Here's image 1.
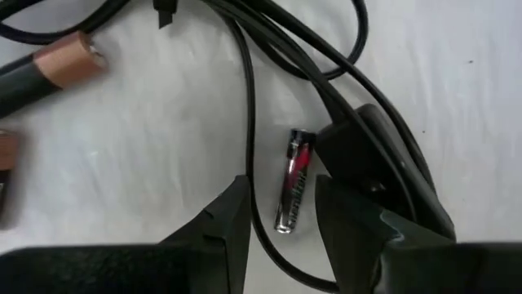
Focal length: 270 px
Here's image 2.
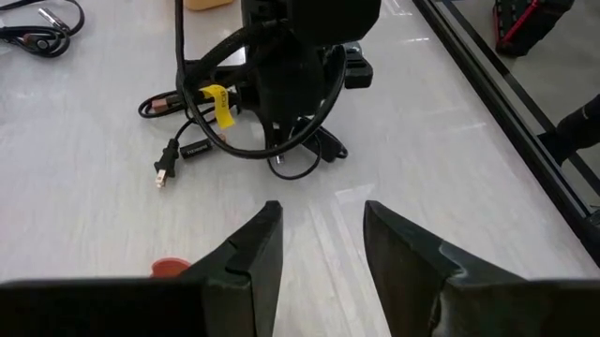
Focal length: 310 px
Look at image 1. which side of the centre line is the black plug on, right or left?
right
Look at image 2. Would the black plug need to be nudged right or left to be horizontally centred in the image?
right
